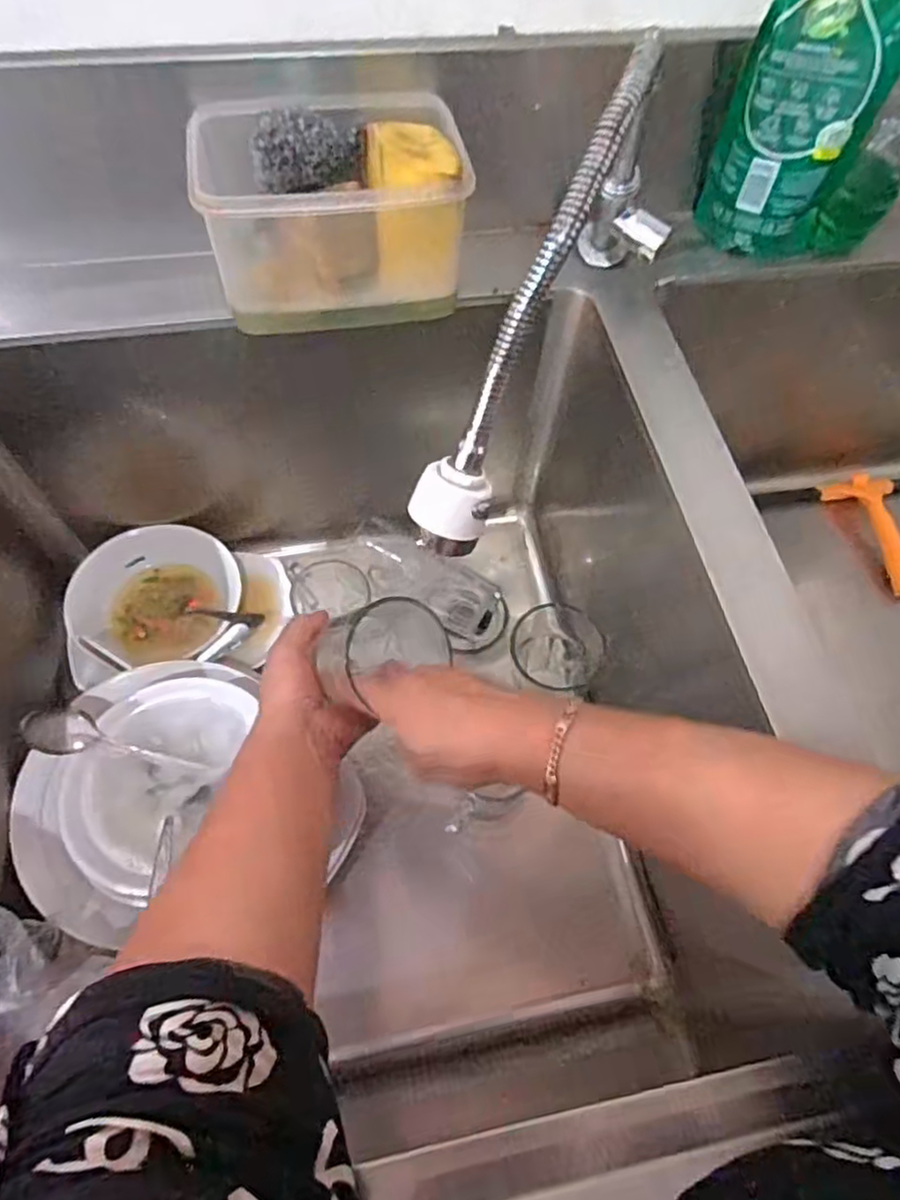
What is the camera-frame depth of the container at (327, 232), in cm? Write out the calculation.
Edges: (186, 185), (476, 185)
Physical span across the view ≈ 19.8 cm
Span in the image = 476 - 186 = 290 px
Focal length ≈ 680 px
Depth = focal length * physical span / span in the image = 680 * 19.8 / 290 = 46.4 cm
